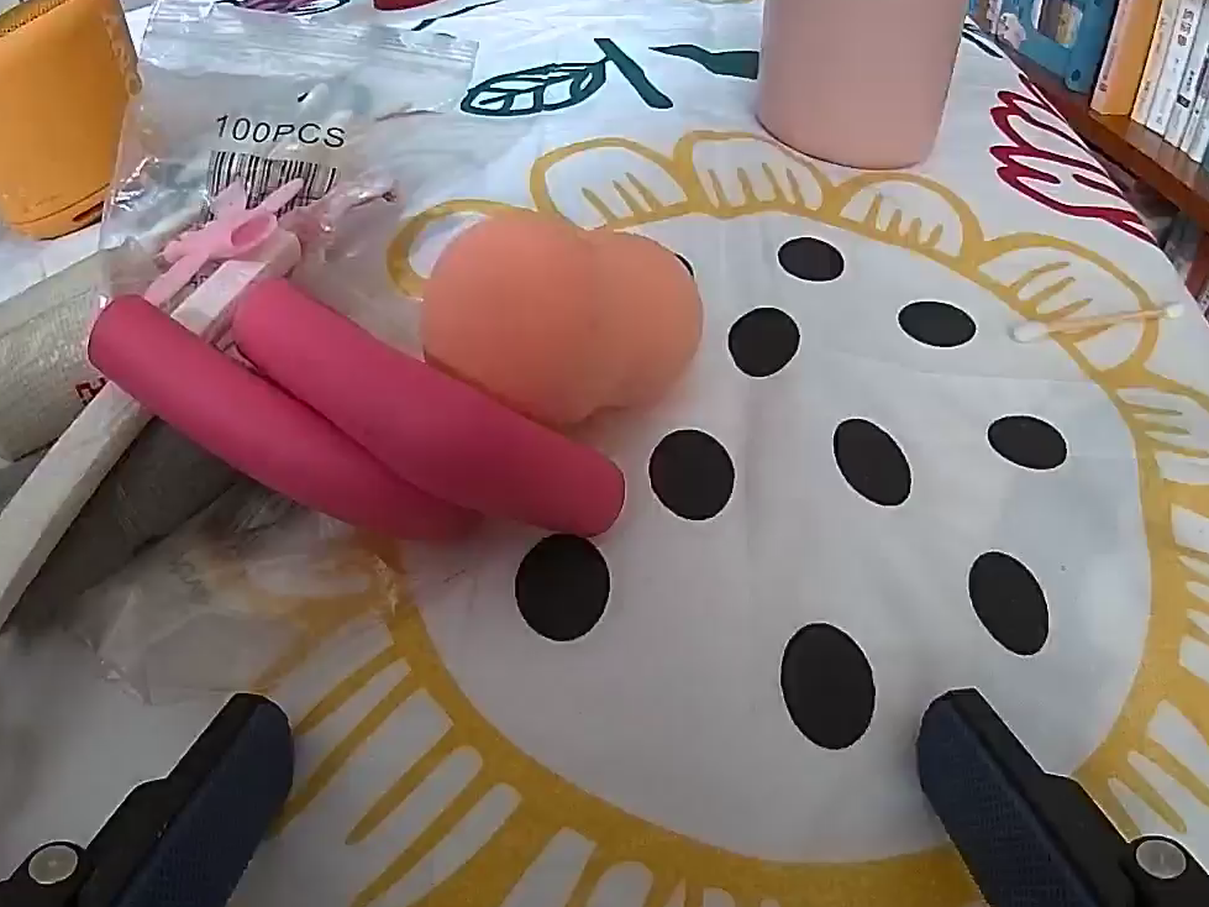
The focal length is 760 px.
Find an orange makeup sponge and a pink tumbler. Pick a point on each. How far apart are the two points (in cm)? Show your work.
Orange makeup sponge: at (558, 319), depth ~ 11.6 cm
Pink tumbler: at (867, 68), depth ~ 19.2 cm
Difference across the image ~ 12.8 cm
Depth difference = 19.2 - 11.6 = 7.6 cm
Total distance = sqrt(difference across the image**2 + depth difference**2) = sqrt(12.8**2 + 7.6**2) = 14.9 cm
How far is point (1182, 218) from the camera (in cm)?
58.6
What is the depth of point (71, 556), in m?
0.116
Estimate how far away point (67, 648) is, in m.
0.118
